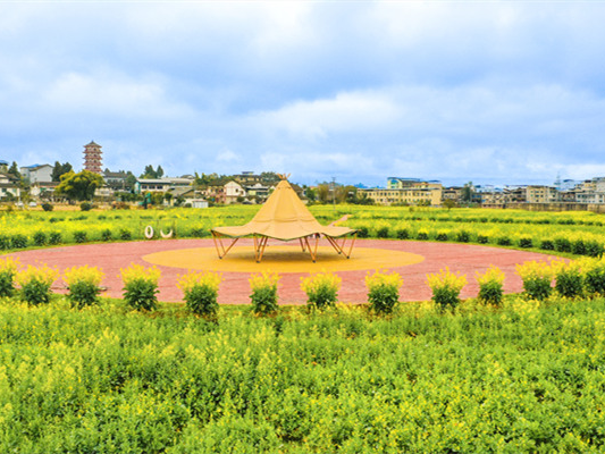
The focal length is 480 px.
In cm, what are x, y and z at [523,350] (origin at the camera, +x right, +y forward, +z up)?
(325, 713, -181)

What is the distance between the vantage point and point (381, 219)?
35.8m

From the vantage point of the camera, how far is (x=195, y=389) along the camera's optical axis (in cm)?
557

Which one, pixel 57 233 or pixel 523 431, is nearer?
pixel 523 431

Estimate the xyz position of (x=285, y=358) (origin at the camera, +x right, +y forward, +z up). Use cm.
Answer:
(-23, 652, -179)

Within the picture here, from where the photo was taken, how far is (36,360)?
6125 millimetres

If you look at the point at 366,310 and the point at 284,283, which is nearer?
the point at 366,310

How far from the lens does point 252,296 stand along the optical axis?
9334 mm

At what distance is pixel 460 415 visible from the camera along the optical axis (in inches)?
199

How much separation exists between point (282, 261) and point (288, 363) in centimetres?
1077

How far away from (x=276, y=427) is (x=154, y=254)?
15014 millimetres

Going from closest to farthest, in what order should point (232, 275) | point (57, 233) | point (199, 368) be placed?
point (199, 368) → point (232, 275) → point (57, 233)

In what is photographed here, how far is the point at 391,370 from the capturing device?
6.10m

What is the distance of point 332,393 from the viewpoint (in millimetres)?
5747

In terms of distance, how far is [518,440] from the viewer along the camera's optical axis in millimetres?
4733

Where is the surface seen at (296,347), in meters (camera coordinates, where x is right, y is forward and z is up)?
(-0.08, 6.95, -1.76)

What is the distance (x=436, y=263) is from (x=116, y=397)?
13.3 meters

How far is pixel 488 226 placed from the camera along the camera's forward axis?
30.3m

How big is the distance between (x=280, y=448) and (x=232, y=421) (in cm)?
59

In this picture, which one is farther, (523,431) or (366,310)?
(366,310)

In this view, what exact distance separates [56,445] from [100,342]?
6.92 feet

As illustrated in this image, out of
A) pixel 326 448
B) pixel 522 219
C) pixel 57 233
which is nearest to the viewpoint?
pixel 326 448

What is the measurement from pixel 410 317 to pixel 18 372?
6.31 meters
